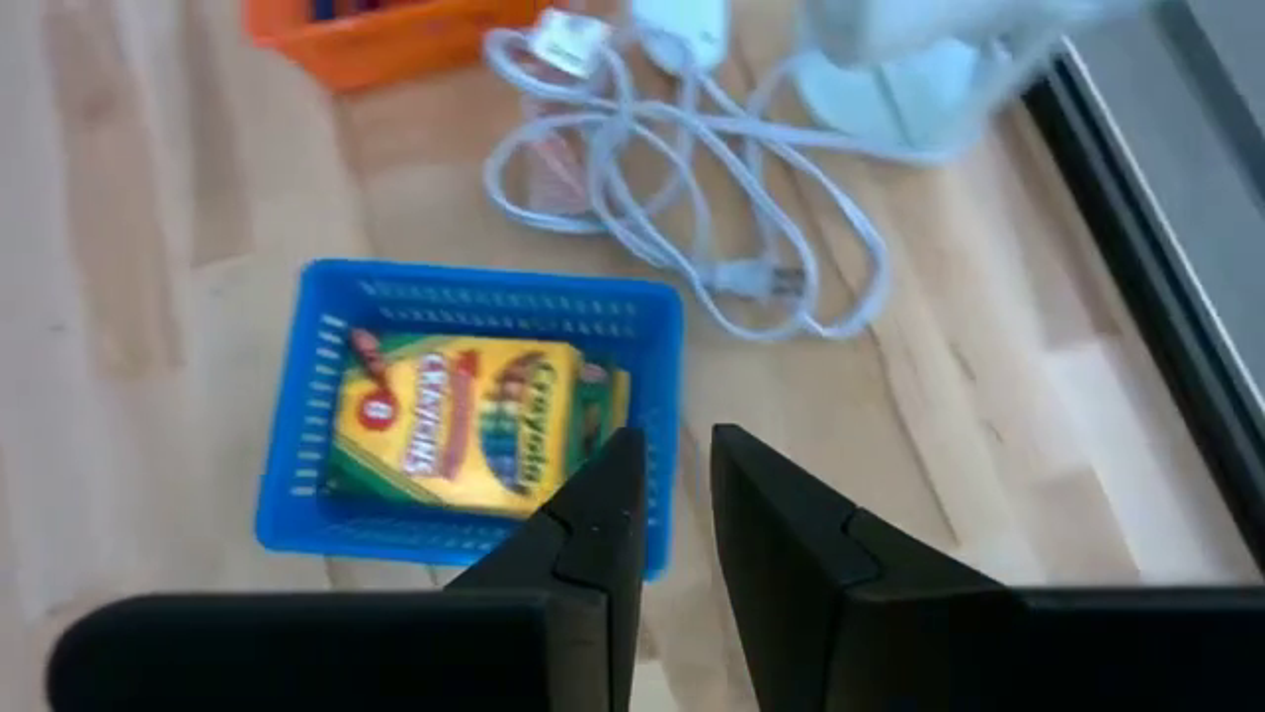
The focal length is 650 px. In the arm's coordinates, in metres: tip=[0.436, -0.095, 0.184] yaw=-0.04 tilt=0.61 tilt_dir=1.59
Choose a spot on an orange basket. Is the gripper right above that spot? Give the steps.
Orange basket: at (362, 50)
Going straight down, the gripper lands at: (669, 499)
Offset right in the image ~ -0.145 m
Offset up in the image ~ 0.205 m
Image right, in the arm's axes = (cos(yaw), sin(yaw)) = (cos(-0.04), sin(-0.04)) = (0.999, -0.040)
Image up, in the arm's axes = (-sin(yaw), cos(yaw)) = (0.040, 0.999)
Move = offset right * image right + offset up * image up = -0.145 * (0.999, -0.040) + 0.205 * (0.040, 0.999) = (-0.137, 0.211) m
New position = tip + move = (0.436, -0.095) + (-0.137, 0.211) = (0.299, 0.116) m
Distance to move = sqrt((-0.137)**2 + 0.211**2) = 0.252 m
Lined up (within 0.02 m)? 0.252 >= 0.02, so no
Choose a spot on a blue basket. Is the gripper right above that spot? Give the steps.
Blue basket: at (613, 315)
Going straight down, the gripper lands at: (669, 499)
Offset right in the image ~ -0.024 m
Offset up in the image ~ 0.073 m
Image right, in the arm's axes = (cos(yaw), sin(yaw)) = (cos(-0.04), sin(-0.04)) = (0.999, -0.040)
Image up, in the arm's axes = (-sin(yaw), cos(yaw)) = (0.040, 0.999)
Move = offset right * image right + offset up * image up = -0.024 * (0.999, -0.040) + 0.073 * (0.040, 0.999) = (-0.021, 0.074) m
New position = tip + move = (0.436, -0.095) + (-0.021, 0.074) = (0.415, -0.021) m
Distance to move = sqrt((-0.021)**2 + 0.074**2) = 0.077 m
Lined up (within 0.02 m)? 0.077 >= 0.02, so no
